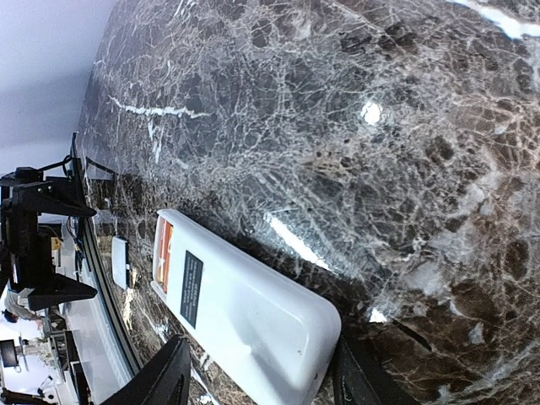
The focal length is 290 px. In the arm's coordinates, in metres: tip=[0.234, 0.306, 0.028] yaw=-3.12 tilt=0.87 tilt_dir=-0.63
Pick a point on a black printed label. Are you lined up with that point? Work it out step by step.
Black printed label: at (194, 265)
Where the gripper would land if lowered vertically: (267, 348)
Offset right in the image ~ -0.049 m
Offset up in the image ~ 0.024 m
Image right, in the arm's axes = (cos(yaw), sin(yaw)) = (cos(-3.12), sin(-3.12)) = (-1.000, -0.022)
Image up, in the arm's axes = (-sin(yaw), cos(yaw)) = (0.022, -1.000)
Move = offset right * image right + offset up * image up = -0.049 * (-1.000, -0.022) + 0.024 * (0.022, -1.000) = (0.050, -0.023) m
Target = tip + move = (0.234, 0.306) + (0.050, -0.023) = (0.284, 0.283) m
Distance to move = sqrt(0.050**2 + (-0.023)**2) = 0.055 m
Lined up (within 0.02 m)? 0.055 >= 0.02, so no
